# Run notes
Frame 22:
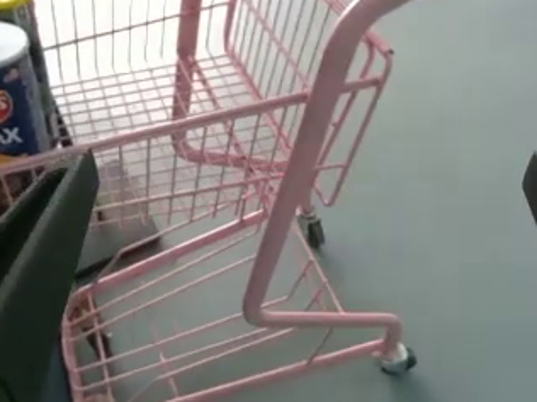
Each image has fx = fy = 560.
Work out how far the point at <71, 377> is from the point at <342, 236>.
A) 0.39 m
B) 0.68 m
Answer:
B
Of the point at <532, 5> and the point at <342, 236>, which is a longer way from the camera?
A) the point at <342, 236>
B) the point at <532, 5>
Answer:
B
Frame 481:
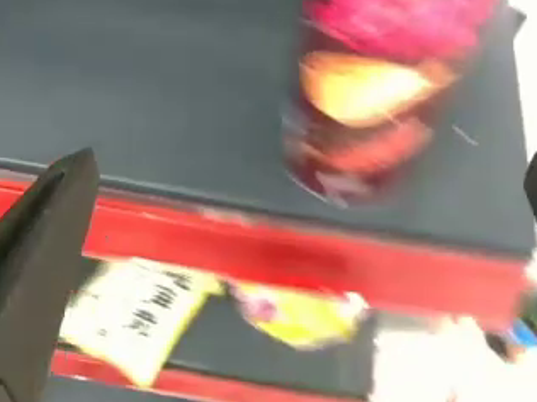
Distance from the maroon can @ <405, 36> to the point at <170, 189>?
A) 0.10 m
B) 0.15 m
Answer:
B
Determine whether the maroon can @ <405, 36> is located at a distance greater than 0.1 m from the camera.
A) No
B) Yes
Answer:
B
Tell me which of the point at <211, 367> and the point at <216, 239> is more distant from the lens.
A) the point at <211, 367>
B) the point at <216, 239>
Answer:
A
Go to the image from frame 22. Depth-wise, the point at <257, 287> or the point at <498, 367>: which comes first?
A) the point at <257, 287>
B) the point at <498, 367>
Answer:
A
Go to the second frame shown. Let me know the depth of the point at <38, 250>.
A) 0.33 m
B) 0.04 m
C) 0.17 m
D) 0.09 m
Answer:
D
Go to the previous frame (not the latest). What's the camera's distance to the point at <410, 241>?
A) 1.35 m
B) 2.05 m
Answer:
A
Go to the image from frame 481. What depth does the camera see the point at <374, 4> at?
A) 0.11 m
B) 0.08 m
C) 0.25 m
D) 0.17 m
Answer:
D
